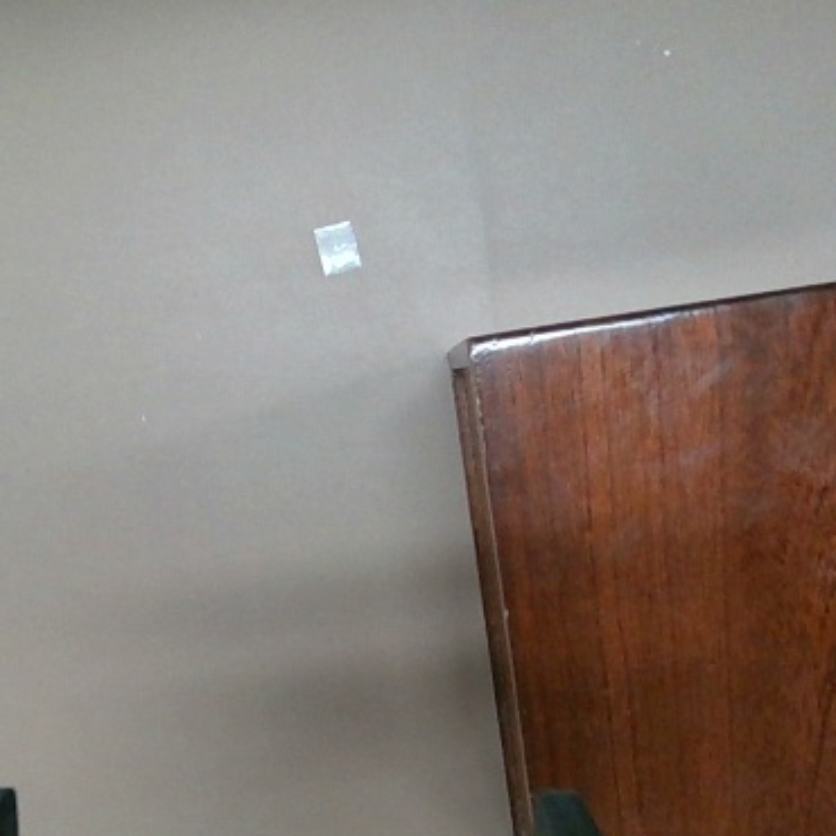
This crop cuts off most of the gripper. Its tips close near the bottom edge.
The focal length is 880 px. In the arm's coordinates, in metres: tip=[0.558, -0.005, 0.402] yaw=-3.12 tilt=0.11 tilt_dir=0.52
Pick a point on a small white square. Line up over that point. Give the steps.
Small white square: at (337, 245)
Spot straight below the gripper: (375, 490)
Offset right in the image ≈ -0.021 m
Offset up in the image ≈ 0.155 m
Image right, in the arm's axes = (cos(yaw), sin(yaw)) = (cos(-3.12), sin(-3.12)) = (-1.000, -0.022)
Image up, in the arm's axes = (-sin(yaw), cos(yaw)) = (0.022, -1.000)
Move = offset right * image right + offset up * image up = -0.021 * (-1.000, -0.022) + 0.155 * (0.022, -1.000) = (0.024, -0.155) m
Goal = tip + move = (0.558, -0.005) + (0.024, -0.155) = (0.582, -0.160) m
Distance to move = sqrt(0.024^2 + (-0.155)^2) = 0.157 m
Lined up before moving (within 0.02 m)? 0.157 >= 0.02, so no
